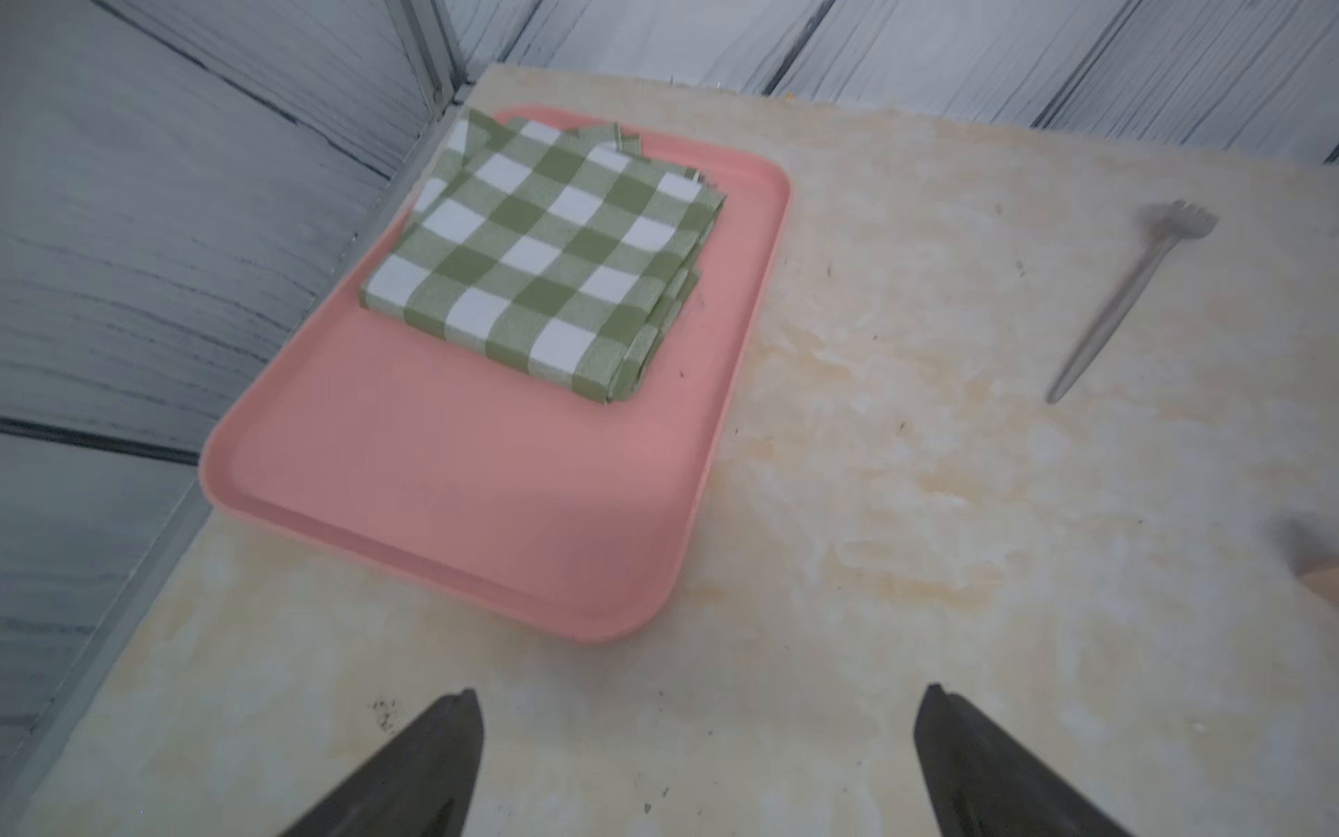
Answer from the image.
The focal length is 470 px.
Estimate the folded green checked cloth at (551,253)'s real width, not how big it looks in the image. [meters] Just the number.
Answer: 0.168
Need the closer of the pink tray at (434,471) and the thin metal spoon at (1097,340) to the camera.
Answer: pink tray
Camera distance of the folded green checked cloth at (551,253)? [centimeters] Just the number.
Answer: 25.5
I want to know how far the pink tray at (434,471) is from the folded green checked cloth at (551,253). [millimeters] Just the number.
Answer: 123
